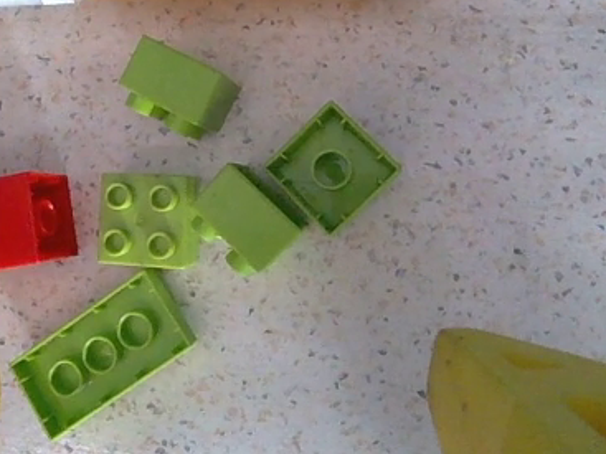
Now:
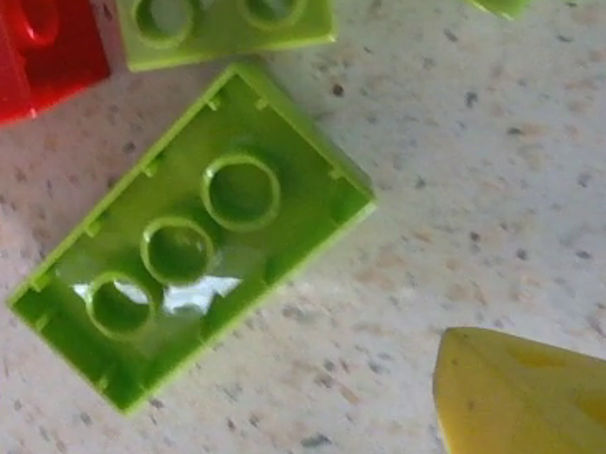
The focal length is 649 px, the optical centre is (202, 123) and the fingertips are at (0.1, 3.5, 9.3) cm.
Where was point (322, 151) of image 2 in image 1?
[174, 319]
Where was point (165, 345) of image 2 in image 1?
[82, 408]
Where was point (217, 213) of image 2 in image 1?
[122, 339]
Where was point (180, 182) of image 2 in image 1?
[109, 320]
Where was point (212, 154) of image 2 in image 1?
[126, 309]
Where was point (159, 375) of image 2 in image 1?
[75, 423]
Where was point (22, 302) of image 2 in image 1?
[17, 366]
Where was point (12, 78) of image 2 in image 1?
[32, 249]
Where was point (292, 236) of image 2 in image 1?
[154, 357]
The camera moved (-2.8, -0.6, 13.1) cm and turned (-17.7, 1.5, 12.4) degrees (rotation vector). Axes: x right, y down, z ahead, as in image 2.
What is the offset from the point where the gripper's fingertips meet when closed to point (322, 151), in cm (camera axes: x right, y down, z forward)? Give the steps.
Same point in image 1: (174, 319)
Lens distortion: small
Corrected for the turn = (174, 319) rotated by (17.7, -1.5, -12.4) degrees = (178, 118)
Shift in x = 178 - 322 = -144 px
Pixels from centre = 178 - 202 = -24 px
Depth = (focal length * move right - pixels from centre * move ahead) / shift = (649 * (-2.8) - (-24) * 13.1) / (-144) = (-1817.2 - (-314.4)) / (-144) = -1502.8 / (-144) = 10.4 cm
Right of the camera = (x - centre x) * depth / focal length = (322 - 202) * 10.4 / 649 = 1.9 cm
Down from the camera = (y - centre y) * depth / focal length = (151 - 123) * 10.4 / 649 = 0.4 cm
From the fingertips = (right, down, depth) - fingertips = (1.9, 0.4, 10.4) - (0.1, 3.5, 9.3) = (1.8, -3.1, 1.1) cm
Between the fingers? no
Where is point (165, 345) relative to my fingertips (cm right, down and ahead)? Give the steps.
Same point in image 1: (82, 408)
Lens distortion: small
Corrected for the turn = (82, 408) rotated by (17.7, -1.5, -12.4) degrees = (114, 212)
Shift in y = 212 - 345 = -133 px
Pixels from centre = 212 - 123 = 89 px
Depth = (focal length * move down - pixels from centre * move ahead) / shift = (649 * (-0.6) - 89 * 13.1) / (-133) = (-389.4 - 1165.9) / (-133) = -1555.3 / (-133) = 11.7 cm
Right of the camera = (x - centre x) * depth / focal length = (165 - 202) * 11.7 / 649 = -0.7 cm
Down from the camera = (y - centre y) * depth / focal length = (345 - 123) * 11.7 / 649 = 4.0 cm
From the fingertips = (right, down, depth) - fingertips = (-0.7, 4.0, 11.7) - (0.1, 3.5, 9.3) = (-0.8, 0.5, 2.4) cm
Between the fingers? no
